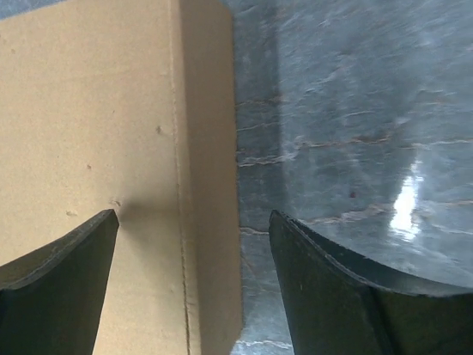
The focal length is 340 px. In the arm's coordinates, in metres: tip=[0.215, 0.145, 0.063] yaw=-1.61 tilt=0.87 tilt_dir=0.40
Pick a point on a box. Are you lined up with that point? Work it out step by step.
Box: at (81, 106)
Going straight down, the gripper lands at: (192, 217)
Offset right in the image ≈ -0.049 m
Offset up in the image ≈ 0.050 m
Image right, in the arm's axes = (cos(yaw), sin(yaw)) = (cos(-1.61), sin(-1.61)) = (-0.039, -0.999)
Image up, in the arm's axes = (-sin(yaw), cos(yaw)) = (0.999, -0.039)
Move = offset right × image right + offset up × image up = -0.049 × (-0.039, -0.999) + 0.050 × (0.999, -0.039) = (0.052, 0.047) m
Target = tip + move = (0.215, 0.145) + (0.052, 0.047) = (0.267, 0.192) m
Length of the move = √(0.052² + 0.047²) = 0.070 m
Lined up (within 0.02 m)? 0.070 ≥ 0.02, so no
